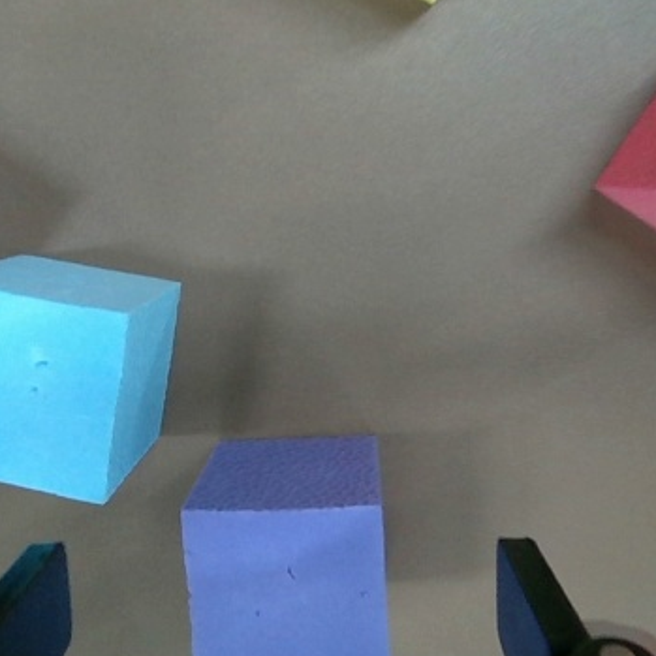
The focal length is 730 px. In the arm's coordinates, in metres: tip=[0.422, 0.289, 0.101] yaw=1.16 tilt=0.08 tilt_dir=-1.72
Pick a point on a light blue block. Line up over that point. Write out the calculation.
Light blue block: at (46, 352)
Where the gripper would land: (321, 411)
Gap right in the image ≈ -0.072 m
Gap up in the image ≈ 0.036 m
Image right, in the arm's axes = (cos(yaw), sin(yaw)) = (cos(1.16), sin(1.16)) = (0.399, 0.917)
Image up, in the arm's axes = (-sin(yaw), cos(yaw)) = (-0.917, 0.399)
Move = gap right * image right + gap up * image up = -0.072 * (0.399, 0.917) + 0.036 * (-0.917, 0.399) = (-0.062, -0.052) m
Goal = tip + move = (0.422, 0.289) + (-0.062, -0.052) = (0.360, 0.237) m
Distance to move = sqrt((-0.062)^2 + (-0.052)^2) = 0.081 m
Lined up already (within 0.02 m)? 0.081 >= 0.02, so no
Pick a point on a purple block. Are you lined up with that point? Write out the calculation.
Purple block: at (282, 531)
Where the gripper would land: (321, 411)
Gap right in the image ≈ -0.006 m
Gap up in the image ≈ -0.017 m
Image right, in the arm's axes = (cos(yaw), sin(yaw)) = (cos(1.16), sin(1.16)) = (0.399, 0.917)
Image up, in the arm's axes = (-sin(yaw), cos(yaw)) = (-0.917, 0.399)
Move = gap right * image right + gap up * image up = -0.006 * (0.399, 0.917) + (-0.017) * (-0.917, 0.399) = (0.013, -0.012) m
Goal = tip + move = (0.422, 0.289) + (0.013, -0.012) = (0.435, 0.277) m
Distance to move = sqrt(0.013^2 + (-0.012)^2) = 0.018 m
Lined up (within 0.02 m)? 0.018 < 0.02, so yes
